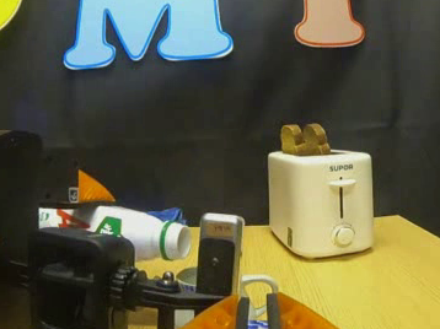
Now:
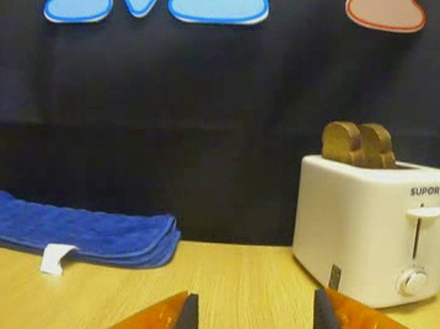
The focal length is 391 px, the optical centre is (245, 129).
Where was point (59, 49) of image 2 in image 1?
[78, 90]
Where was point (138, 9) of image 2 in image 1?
[135, 54]
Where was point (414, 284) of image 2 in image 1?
[344, 236]
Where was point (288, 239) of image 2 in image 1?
[266, 219]
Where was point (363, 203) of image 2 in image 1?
[299, 180]
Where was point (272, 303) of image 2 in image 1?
[248, 258]
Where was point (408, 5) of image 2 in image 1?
[348, 23]
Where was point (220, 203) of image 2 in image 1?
[214, 195]
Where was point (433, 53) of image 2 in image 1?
[374, 58]
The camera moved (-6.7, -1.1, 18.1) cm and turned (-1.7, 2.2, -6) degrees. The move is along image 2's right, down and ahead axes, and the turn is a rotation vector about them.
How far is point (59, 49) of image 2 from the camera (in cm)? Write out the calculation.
In image 1: (78, 90)
Lens distortion: too large to triangulate
Estimated depth ≈ 55.2 cm
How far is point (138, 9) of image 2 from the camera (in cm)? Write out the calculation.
In image 1: (135, 54)
Lens distortion: too large to triangulate
Estimated depth ≈ 55.7 cm
